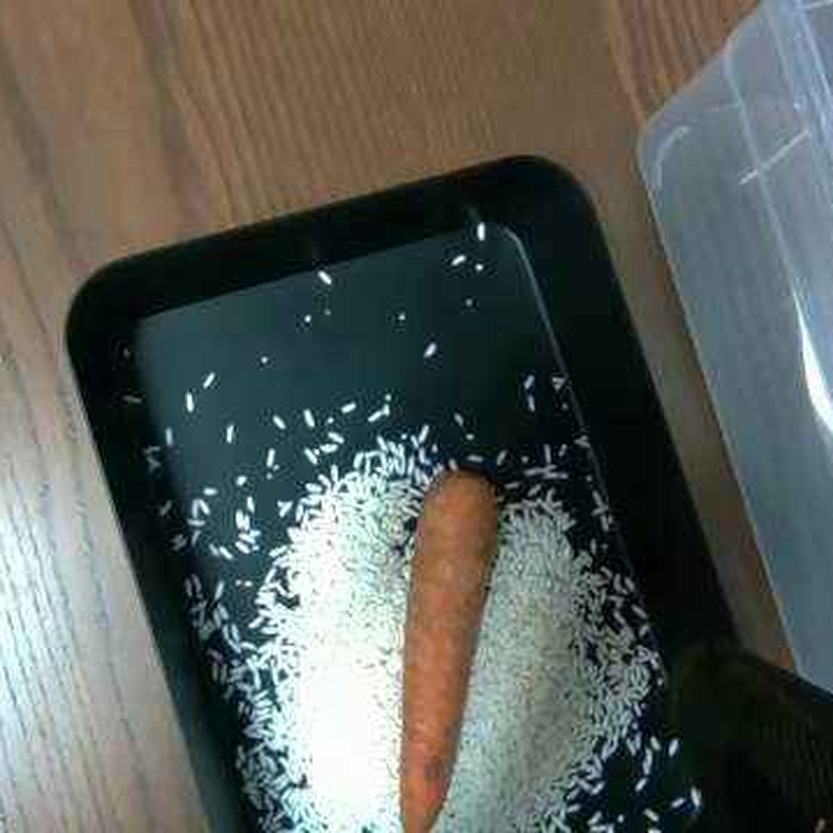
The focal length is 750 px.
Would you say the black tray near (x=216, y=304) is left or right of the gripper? left
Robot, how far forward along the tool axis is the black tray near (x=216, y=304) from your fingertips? about 20.0 cm
